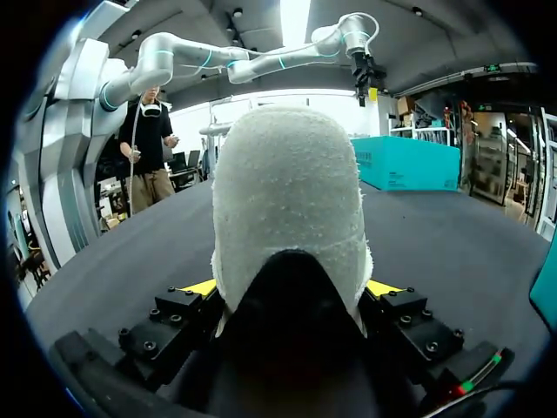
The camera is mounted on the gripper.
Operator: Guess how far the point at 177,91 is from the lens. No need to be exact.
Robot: Approximately 377 cm
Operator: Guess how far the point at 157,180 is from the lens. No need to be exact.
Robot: Approximately 108 cm
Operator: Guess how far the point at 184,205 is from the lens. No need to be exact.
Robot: Approximately 40 cm
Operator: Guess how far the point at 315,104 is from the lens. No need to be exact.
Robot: Approximately 417 cm
